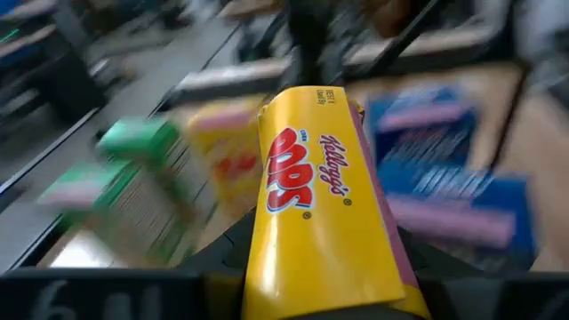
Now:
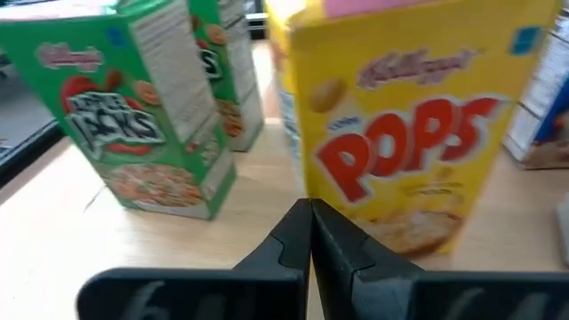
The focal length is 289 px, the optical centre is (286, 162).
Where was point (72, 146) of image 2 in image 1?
hidden
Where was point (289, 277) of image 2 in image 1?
on the gripper
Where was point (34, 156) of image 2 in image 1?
[61, 229]
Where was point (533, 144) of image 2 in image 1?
hidden
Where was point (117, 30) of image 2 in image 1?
[104, 208]
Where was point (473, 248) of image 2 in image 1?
hidden
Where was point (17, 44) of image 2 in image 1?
[55, 210]
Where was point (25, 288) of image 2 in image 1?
out of view
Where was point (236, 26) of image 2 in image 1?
[181, 157]
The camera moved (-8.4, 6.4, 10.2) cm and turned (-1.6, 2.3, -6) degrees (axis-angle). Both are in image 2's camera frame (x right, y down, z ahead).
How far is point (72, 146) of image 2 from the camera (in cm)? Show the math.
In image 1: hidden, so can't triangulate
Estimated depth ~ 35.6 cm
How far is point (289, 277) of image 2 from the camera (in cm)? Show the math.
In image 1: it moves with the camera, so can't triangulate
Estimated depth ~ 3.5 cm
